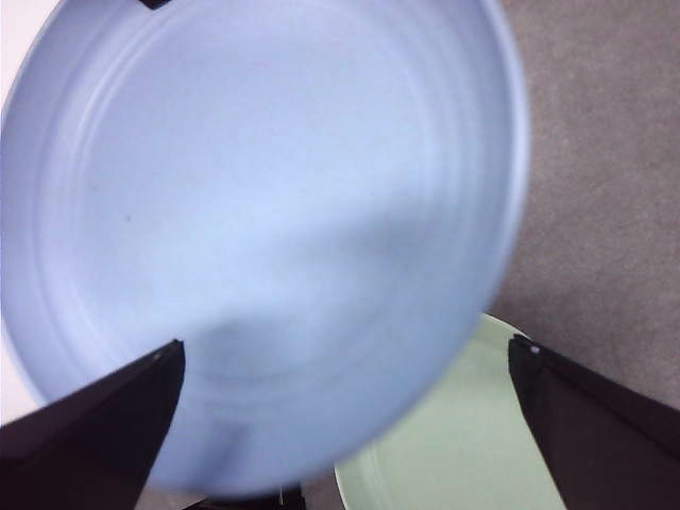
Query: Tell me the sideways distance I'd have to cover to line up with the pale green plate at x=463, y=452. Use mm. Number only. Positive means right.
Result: +81
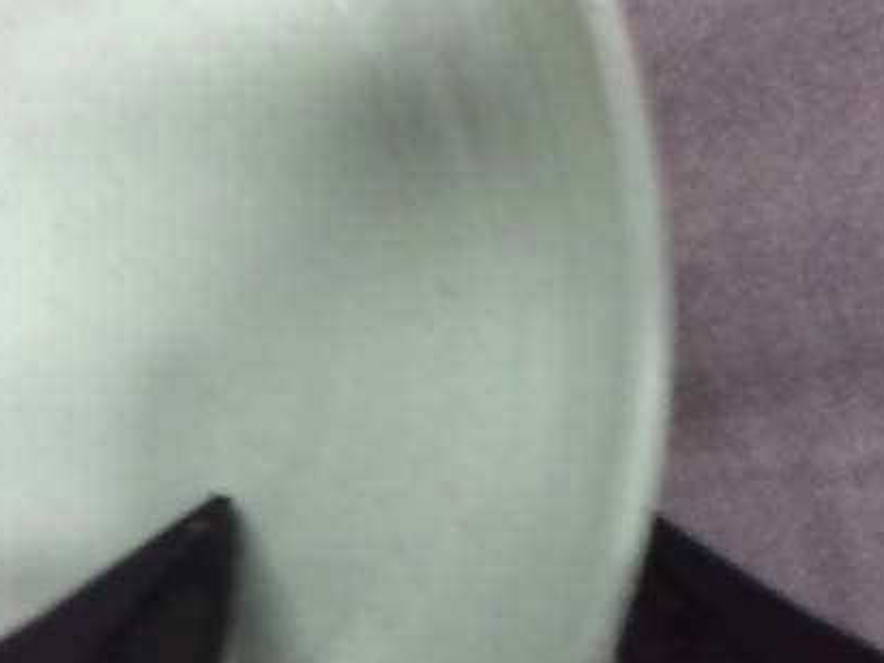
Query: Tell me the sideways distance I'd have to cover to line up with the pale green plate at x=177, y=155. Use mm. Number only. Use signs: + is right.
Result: -32
